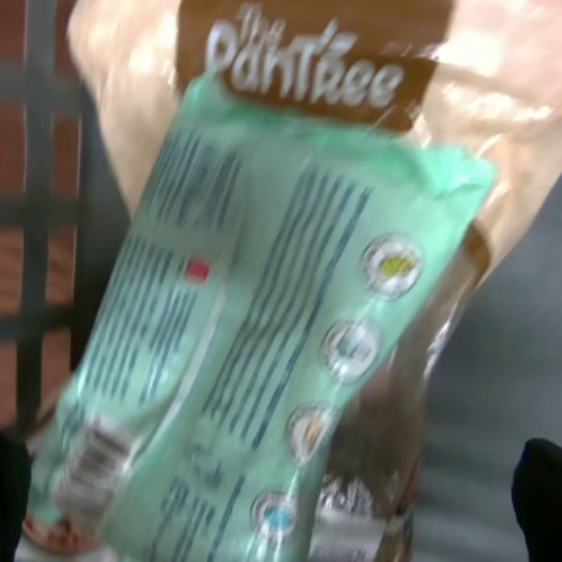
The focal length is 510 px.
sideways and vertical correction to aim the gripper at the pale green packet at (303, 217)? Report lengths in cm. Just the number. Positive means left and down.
-0.9, -3.5
